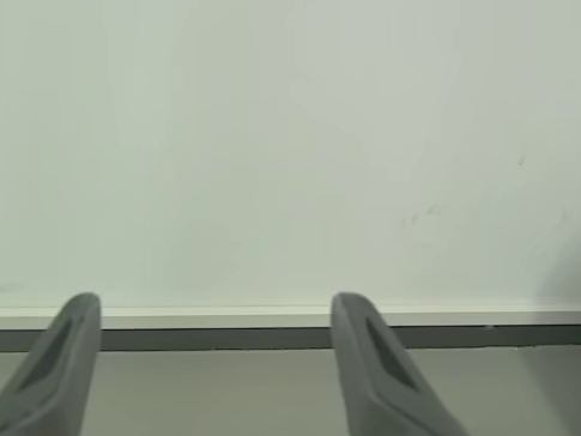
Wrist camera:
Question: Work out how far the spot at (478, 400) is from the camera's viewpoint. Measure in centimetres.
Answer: 73.7 cm

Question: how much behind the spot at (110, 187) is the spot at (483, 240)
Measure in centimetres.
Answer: 11.5 cm

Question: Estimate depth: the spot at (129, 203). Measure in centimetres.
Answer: 63.0 cm

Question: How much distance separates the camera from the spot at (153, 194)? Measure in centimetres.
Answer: 63.1 cm

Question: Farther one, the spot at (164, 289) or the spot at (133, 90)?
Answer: the spot at (164, 289)

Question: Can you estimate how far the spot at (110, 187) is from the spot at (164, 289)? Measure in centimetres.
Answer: 14.9 cm

